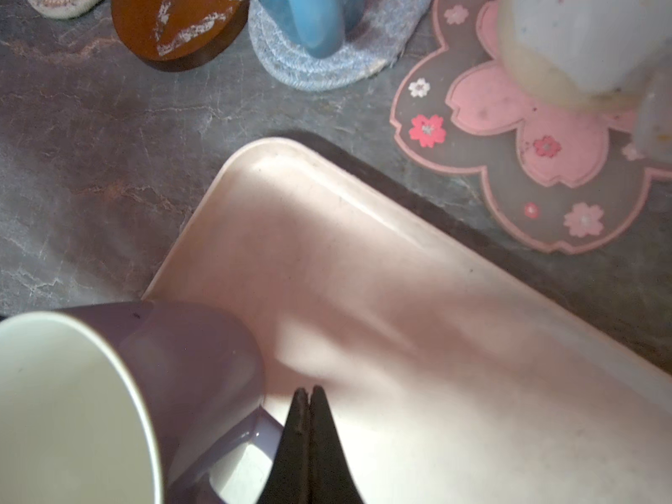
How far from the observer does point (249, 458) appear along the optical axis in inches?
5.88

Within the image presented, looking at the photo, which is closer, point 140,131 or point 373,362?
point 373,362

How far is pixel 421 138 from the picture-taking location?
154 millimetres

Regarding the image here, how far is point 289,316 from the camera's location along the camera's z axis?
15.4 cm

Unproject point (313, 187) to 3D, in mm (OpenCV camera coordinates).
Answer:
(-14, -34, 159)

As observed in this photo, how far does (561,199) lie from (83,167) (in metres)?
0.29

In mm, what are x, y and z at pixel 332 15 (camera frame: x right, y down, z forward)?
(-2, -68, 86)

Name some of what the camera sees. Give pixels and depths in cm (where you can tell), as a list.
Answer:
- handle (235, 440)
- tray (429, 348): 14.5 cm

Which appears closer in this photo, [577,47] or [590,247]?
[577,47]

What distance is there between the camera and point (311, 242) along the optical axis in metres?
0.16

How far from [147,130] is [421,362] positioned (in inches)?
8.57

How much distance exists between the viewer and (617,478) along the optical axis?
132 mm

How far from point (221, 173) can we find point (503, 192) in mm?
146

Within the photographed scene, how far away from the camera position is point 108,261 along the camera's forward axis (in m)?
0.17

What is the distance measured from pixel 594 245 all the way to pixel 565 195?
23mm

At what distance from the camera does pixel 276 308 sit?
0.15 meters

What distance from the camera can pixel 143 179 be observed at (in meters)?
0.18

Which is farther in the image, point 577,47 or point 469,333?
point 469,333
